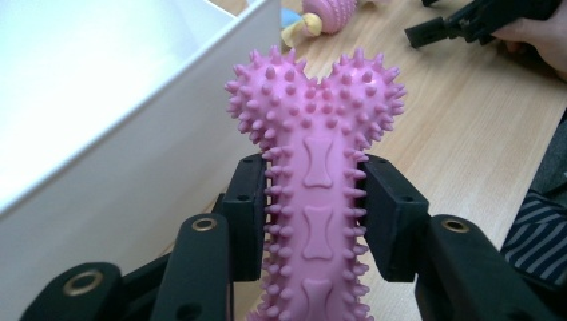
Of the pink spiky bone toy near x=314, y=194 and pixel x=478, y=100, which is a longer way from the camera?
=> pixel x=478, y=100
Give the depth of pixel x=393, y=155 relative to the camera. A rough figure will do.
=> 27 cm
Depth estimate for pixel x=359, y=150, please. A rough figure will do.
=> 9 cm
